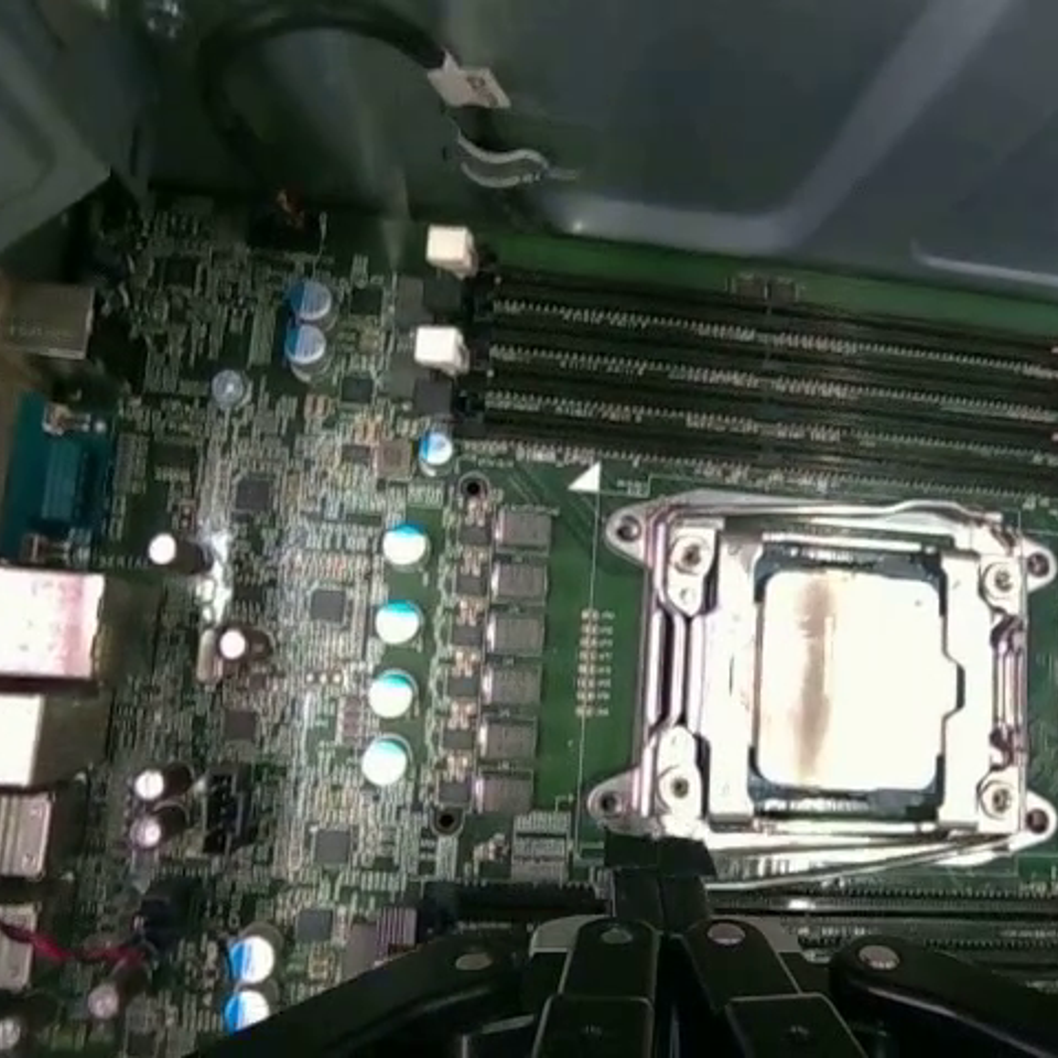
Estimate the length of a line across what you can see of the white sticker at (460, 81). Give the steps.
Physical size ~ 1.1 cm
Endpoints: (430, 81), (497, 81)
Size in the image = 497 - 430 = 67 px
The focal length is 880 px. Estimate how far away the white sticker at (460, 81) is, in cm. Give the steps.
Distance = focal length * physical size / size in the image = 880 * 1.1 / 67 = 14.4 cm
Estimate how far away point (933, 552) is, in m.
0.190
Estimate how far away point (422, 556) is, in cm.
17.1
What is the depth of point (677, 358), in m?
0.189
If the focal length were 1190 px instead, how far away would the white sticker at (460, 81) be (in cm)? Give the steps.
Distance = focal length * physical size / size in the image = 1190 * 1.1 / 67 = 19.5 cm
